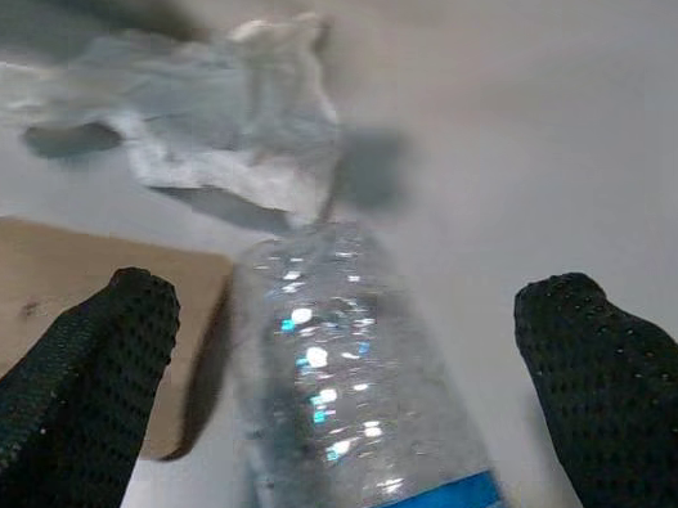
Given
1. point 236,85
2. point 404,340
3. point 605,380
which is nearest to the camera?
point 605,380

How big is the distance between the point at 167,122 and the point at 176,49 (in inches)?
1.89

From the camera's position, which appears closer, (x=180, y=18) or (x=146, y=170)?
(x=146, y=170)

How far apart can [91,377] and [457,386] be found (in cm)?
10.9

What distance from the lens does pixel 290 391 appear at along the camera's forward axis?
136mm

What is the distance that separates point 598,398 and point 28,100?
0.201 m

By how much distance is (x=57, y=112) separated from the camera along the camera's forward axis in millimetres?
180

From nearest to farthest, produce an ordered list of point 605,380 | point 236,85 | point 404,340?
point 605,380
point 404,340
point 236,85

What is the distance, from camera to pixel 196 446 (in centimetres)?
13.7

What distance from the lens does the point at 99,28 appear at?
0.710 ft

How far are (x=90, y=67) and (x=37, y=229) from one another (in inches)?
2.88

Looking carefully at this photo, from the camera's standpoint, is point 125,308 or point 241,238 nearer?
point 125,308

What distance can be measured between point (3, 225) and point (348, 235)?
0.365 feet

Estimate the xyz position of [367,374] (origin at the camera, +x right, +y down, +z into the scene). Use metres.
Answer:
(0.007, 0.031, 0.136)

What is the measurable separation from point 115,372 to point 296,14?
0.685ft

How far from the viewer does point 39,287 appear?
0.150m

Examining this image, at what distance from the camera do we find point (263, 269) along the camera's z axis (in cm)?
16.6

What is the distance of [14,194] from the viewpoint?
0.168m

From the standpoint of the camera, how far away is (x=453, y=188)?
0.194m

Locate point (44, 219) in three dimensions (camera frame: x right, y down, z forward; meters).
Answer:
(-0.097, -0.011, 0.166)

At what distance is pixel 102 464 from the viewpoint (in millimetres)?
68

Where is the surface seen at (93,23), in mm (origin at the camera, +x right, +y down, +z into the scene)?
(-106, -99, 218)

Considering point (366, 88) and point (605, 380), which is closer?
point (605, 380)
